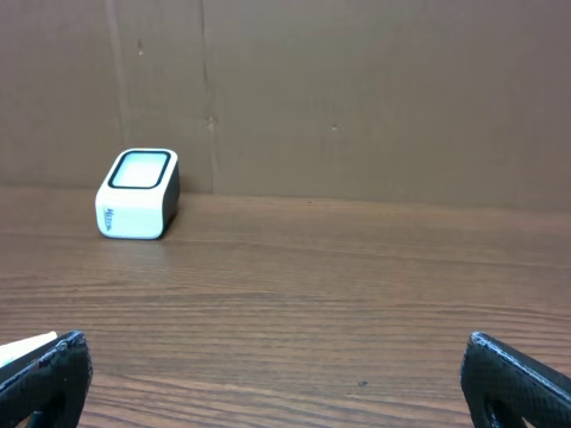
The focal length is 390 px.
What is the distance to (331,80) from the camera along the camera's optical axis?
56.6cm

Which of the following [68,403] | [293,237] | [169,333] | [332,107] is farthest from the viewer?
[332,107]

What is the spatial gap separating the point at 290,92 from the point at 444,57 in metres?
0.219

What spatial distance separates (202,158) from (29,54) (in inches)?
12.38

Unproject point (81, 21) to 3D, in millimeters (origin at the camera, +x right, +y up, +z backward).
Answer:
(-305, 287, -562)

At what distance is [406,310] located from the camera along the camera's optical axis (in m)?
0.389

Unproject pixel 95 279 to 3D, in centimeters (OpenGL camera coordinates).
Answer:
(-21.3, -7.4, -42.5)

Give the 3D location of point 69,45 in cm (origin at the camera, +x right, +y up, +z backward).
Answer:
(-33.2, 25.9, -57.8)

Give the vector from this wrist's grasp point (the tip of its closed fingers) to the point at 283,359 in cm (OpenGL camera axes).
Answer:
(0.1, -9.0, -23.4)

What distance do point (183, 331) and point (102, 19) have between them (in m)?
0.479

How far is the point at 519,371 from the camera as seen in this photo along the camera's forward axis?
0.246 feet

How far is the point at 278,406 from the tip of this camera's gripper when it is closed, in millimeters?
222

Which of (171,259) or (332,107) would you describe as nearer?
(171,259)

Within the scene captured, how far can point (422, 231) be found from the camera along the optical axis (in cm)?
54.3

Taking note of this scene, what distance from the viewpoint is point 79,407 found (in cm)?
9.0

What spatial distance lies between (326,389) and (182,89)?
47.7 centimetres

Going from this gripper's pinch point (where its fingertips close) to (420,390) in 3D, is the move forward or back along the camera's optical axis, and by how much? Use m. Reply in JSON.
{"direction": "forward", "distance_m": 0.209}

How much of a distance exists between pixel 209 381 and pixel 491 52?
542mm

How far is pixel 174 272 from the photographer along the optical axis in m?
0.442

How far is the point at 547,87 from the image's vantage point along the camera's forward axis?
1.784 feet

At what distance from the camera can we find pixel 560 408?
64 mm

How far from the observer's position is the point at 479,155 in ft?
1.940

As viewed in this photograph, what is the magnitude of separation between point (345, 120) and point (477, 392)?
0.533 metres

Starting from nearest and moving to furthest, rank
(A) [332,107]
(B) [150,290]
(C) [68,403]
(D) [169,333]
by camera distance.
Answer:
(C) [68,403] < (D) [169,333] < (B) [150,290] < (A) [332,107]

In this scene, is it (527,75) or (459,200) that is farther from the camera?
(459,200)

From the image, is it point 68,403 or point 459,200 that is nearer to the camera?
point 68,403

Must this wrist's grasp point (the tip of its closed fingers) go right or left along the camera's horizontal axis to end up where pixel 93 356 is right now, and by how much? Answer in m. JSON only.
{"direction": "left", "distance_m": 0.163}
